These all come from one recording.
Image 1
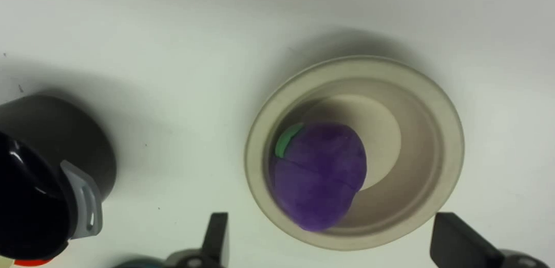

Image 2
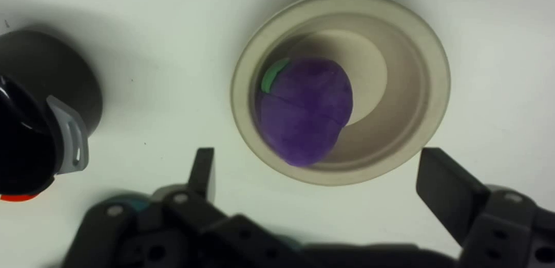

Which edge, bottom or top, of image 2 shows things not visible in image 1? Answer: Bottom.
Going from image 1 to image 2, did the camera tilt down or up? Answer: Down.
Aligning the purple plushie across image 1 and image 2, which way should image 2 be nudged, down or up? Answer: Down.
